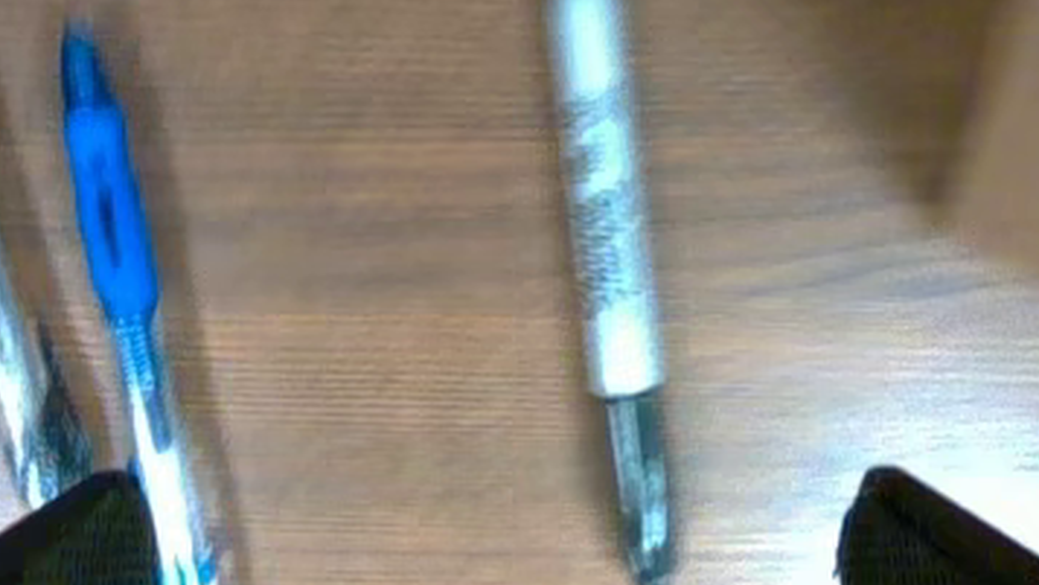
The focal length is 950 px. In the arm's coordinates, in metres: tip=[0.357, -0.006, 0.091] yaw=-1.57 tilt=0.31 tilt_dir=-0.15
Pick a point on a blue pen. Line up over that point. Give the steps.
Blue pen: pixel (114, 228)
Going straight down, the gripper lands at: (487, 276)
Offset right in the image ≈ -0.071 m
Offset up in the image ≈ 0.012 m
Image right, in the arm's axes = (cos(yaw), sin(yaw)) = (cos(-1.57), sin(-1.57)) = (0.001, -1.000)
Image up, in the arm's axes = (-sin(yaw), cos(yaw)) = (1.000, 0.001)
Move = offset right × image right + offset up × image up = -0.071 × (0.001, -1.000) + 0.012 × (1.000, 0.001) = (0.012, 0.071) m
New position = tip + move = (0.357, -0.006) + (0.012, 0.071) = (0.369, 0.065) m
Distance to move = √(0.012² + 0.071²) = 0.072 m
Lined up already (within 0.02 m)? 0.072 ≥ 0.02, so no
